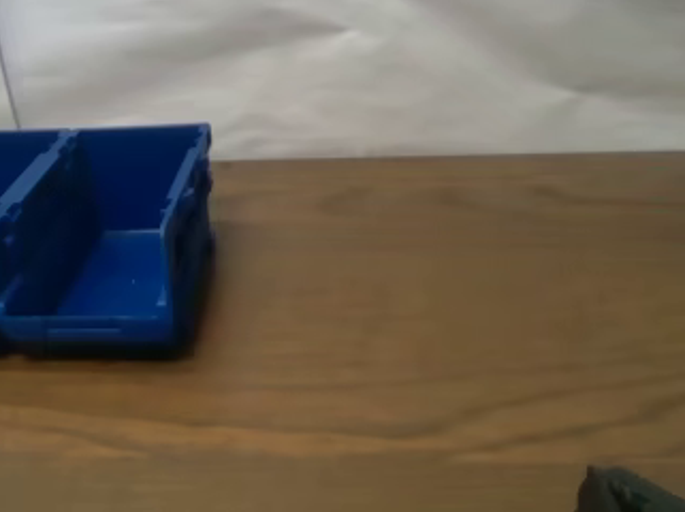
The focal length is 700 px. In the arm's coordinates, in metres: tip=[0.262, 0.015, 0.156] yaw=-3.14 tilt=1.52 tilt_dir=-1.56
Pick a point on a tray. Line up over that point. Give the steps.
Tray: at (103, 299)
Going straight down, the gripper lands: below the image
Gap right in the image: about -0.115 m
Gap up in the image: about 0.283 m
Image right, in the arm's axes = (cos(yaw), sin(yaw)) = (cos(-3.14), sin(-3.14)) = (-1.000, -0.002)
Image up, in the arm's axes = (-sin(yaw), cos(yaw)) = (0.002, -1.000)
Move = gap right * image right + gap up * image up = -0.115 * (-1.000, -0.002) + 0.283 * (0.002, -1.000) = (0.116, -0.283) m
Target = tip + move = (0.262, 0.015) + (0.116, -0.283) = (0.378, -0.268) m
Distance to move = sqrt(0.116^2 + (-0.283)^2) = 0.306 m
Lined up already (within 0.02 m)? 0.306 >= 0.02, so no
